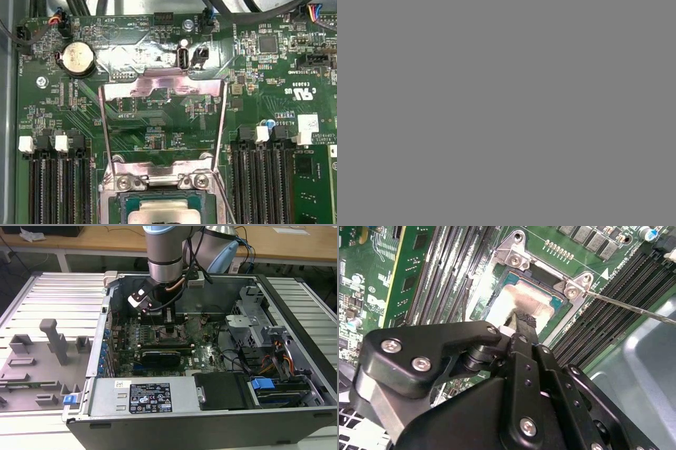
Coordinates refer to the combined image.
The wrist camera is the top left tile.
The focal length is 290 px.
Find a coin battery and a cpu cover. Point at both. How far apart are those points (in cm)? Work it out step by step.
Coin battery: pixel (77, 60), depth ≈ 17.9 cm
Cpu cover: pixel (160, 85), depth ≈ 17.8 cm
Offset across the image ≈ 5.4 cm
Depth offset = 17.9 − 17.8 = 0.1 cm
Total distance = √(offset across the image² + depth offset²) = √(5.4² + 0.1²) = 5.4 cm
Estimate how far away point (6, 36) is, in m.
0.176
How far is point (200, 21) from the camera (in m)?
0.188
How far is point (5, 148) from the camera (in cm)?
17.1
